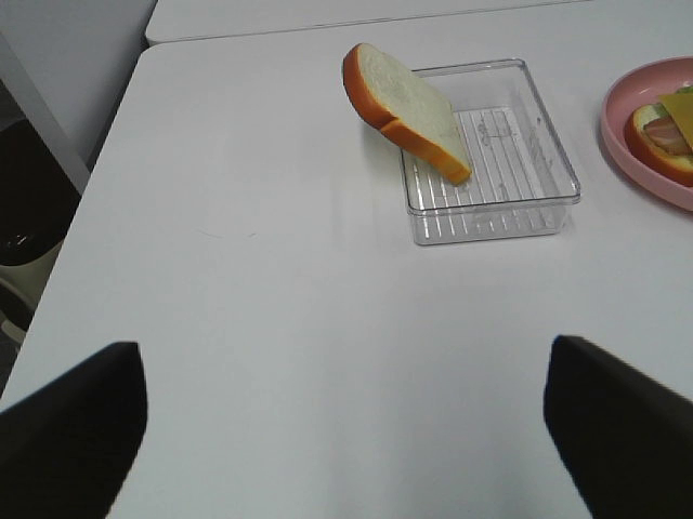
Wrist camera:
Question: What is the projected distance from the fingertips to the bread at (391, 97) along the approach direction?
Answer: Roughly 35.2 cm.

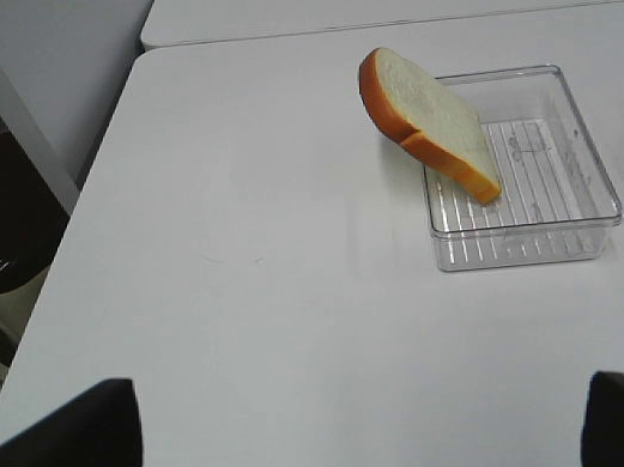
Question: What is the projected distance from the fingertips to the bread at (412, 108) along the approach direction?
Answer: Roughly 35.2 cm.

